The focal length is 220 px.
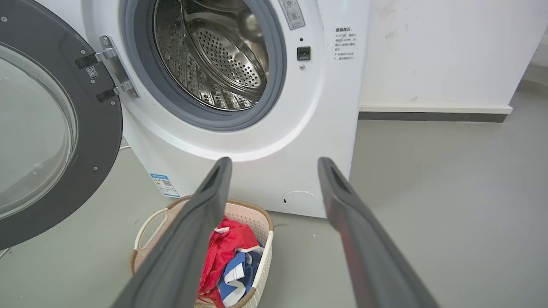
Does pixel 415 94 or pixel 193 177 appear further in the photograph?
pixel 415 94

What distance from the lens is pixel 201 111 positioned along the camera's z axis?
53.8 centimetres

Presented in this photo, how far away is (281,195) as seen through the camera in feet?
1.97

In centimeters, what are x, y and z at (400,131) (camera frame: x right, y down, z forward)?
(54.8, -9.6, 94.3)

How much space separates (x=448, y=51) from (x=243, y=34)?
75.6cm

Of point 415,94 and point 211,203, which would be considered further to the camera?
point 415,94

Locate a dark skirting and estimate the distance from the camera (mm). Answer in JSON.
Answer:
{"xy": [431, 116], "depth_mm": 957}

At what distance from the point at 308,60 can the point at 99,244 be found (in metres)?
0.83

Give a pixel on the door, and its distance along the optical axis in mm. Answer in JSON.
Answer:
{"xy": [46, 127], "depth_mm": 379}

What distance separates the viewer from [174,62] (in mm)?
677

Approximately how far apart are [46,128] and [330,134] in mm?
537

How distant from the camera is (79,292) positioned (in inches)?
22.22

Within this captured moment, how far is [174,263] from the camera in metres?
0.06

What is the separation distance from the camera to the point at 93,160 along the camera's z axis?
1.507 feet

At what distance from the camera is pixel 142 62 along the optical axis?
45.5 centimetres

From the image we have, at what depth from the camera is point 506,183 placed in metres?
0.68

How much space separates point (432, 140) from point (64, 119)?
114.6 centimetres

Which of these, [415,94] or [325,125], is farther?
[415,94]

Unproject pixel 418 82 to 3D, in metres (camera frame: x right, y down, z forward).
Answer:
(0.588, -0.292, 0.879)
